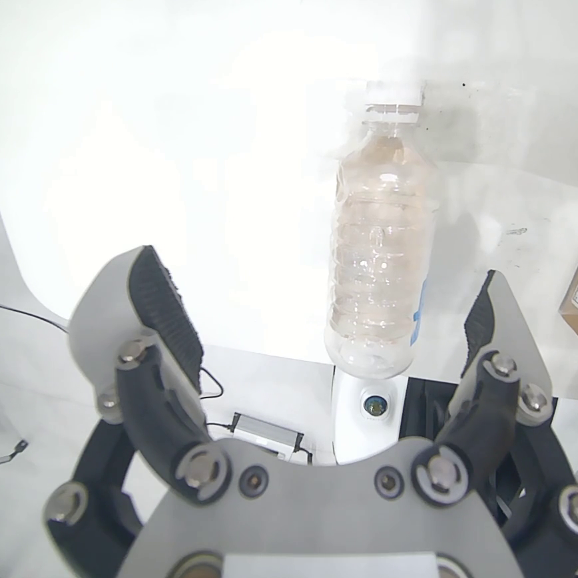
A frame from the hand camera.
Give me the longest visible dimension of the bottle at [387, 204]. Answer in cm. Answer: 17 centimetres.
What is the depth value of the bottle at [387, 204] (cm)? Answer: Close to 17 centimetres.
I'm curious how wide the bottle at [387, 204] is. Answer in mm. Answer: It measures about 59 millimetres.
